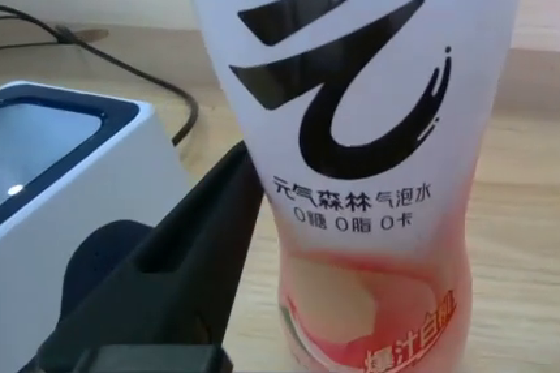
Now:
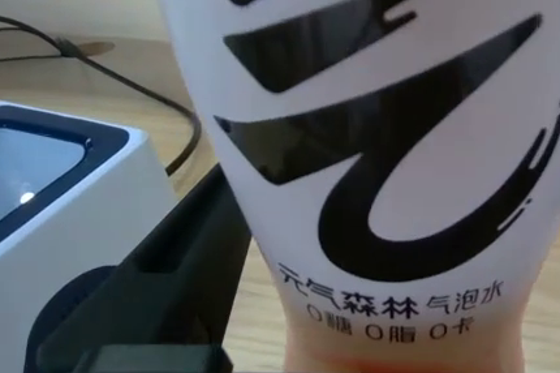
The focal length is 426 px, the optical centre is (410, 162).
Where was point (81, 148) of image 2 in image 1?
[97, 119]
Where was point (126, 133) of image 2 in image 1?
[137, 106]
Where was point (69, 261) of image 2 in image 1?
[93, 214]
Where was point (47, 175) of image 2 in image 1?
[69, 142]
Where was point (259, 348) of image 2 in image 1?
[257, 290]
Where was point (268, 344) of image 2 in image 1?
[265, 287]
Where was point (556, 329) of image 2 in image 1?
[514, 271]
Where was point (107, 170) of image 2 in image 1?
[121, 137]
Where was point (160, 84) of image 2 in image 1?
[157, 68]
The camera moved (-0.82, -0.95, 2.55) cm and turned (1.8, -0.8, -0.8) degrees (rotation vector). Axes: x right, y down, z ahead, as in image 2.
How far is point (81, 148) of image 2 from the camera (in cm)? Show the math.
Match in image 1: (97, 119)
Lens distortion: small
Corrected for the turn = (97, 119) rotated by (-1.8, 0.8, 0.8) degrees = (107, 129)
Shift in x = 107 - 81 = 26 px
Pixels from centre = 107 - 410 = -303 px
Depth = (focal length * move right - pixels from centre * move ahead) / shift = (426 * (-0.82) - (-303) * 2.55) / 26 = (-349.32 - (-772.65)) / 26 = 423.33 / 26 = 16.3 cm
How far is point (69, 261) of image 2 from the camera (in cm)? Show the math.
Match in image 1: (93, 214)
Lens distortion: small
Corrected for the turn = (93, 214) rotated by (-1.8, 0.8, 0.8) degrees = (100, 223)
Shift in y = 223 - 261 = -38 px
Pixels from centre = 223 - 162 = 61 px
Depth = (focal length * move down - pixels from centre * move ahead) / shift = (426 * (-0.95) - 61 * 2.55) / (-38) = (-404.7 - 155.55) / (-38) = -560.25 / (-38) = 14.7 cm
